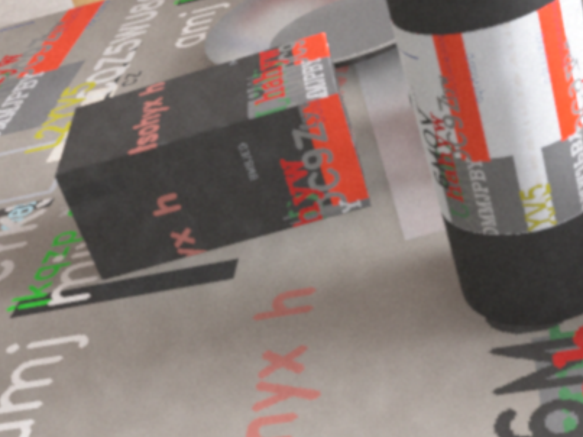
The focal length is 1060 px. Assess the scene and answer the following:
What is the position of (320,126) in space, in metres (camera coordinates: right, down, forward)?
(0.013, -0.040, 0.461)

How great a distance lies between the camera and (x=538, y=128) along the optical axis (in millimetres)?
341

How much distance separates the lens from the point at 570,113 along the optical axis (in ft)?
1.13

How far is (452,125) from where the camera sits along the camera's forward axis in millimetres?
347

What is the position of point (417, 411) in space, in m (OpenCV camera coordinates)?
(0.042, 0.065, 0.361)

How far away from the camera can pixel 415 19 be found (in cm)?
33.2

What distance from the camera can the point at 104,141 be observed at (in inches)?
18.93

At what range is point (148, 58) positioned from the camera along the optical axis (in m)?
0.74

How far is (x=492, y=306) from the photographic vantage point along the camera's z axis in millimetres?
386

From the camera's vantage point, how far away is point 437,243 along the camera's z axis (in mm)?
442

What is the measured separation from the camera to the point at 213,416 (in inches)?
15.33

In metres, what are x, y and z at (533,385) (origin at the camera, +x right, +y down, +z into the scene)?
(0.080, 0.055, 0.356)
